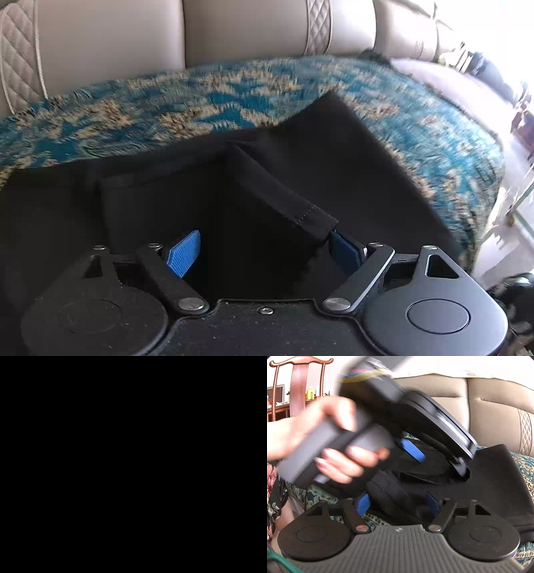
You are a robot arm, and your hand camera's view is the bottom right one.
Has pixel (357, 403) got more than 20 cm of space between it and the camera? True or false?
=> false
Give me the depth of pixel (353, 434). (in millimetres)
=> about 103 mm
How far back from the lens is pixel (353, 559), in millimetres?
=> about 35 mm
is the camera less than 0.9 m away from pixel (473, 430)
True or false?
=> true
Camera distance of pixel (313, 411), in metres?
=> about 0.086 m
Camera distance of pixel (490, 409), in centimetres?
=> about 44.5 cm
